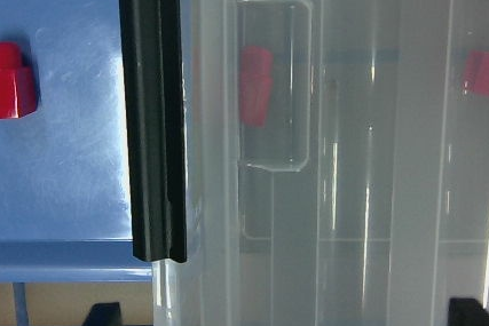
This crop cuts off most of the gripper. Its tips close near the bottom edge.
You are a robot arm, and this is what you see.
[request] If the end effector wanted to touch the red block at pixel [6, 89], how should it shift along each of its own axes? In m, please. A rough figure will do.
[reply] Left: 0.19 meters, then up: 0.05 meters, then forward: 0.24 meters.
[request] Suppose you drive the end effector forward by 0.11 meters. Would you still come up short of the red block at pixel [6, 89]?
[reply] Yes.
